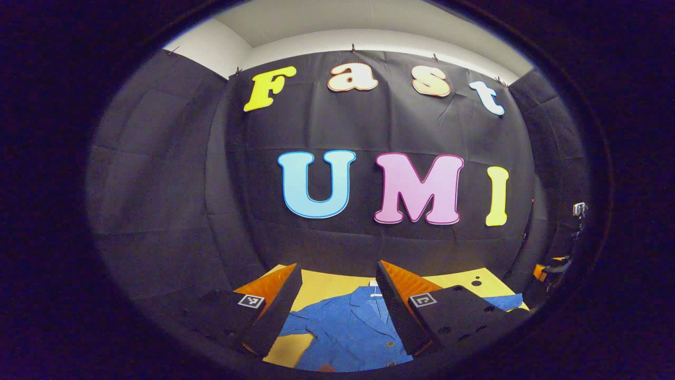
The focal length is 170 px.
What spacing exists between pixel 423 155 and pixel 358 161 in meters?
0.272

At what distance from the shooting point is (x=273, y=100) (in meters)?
0.711

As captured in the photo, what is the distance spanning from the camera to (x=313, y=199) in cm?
71.5

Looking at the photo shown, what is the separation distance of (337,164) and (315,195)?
0.172 meters

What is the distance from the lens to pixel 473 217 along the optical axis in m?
0.552

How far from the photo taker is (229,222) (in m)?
0.783

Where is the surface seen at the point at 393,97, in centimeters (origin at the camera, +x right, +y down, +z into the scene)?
(24.9, -48.5, 60.1)

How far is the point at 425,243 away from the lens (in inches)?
24.15

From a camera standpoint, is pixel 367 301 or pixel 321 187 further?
pixel 321 187

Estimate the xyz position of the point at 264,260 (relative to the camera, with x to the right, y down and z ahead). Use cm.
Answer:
(-41.1, 42.4, 82.4)

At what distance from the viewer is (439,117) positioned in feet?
1.863

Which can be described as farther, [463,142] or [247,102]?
[247,102]

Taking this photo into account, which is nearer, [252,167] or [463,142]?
[463,142]

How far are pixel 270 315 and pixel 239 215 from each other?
912mm

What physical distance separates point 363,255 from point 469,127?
828 millimetres

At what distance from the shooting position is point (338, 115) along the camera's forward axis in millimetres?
667

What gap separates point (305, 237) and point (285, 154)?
0.441 metres

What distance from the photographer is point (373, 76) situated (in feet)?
2.027

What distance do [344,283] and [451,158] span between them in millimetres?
756

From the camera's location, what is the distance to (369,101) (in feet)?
2.070

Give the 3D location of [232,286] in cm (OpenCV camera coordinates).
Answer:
(-64.5, 64.2, 74.1)
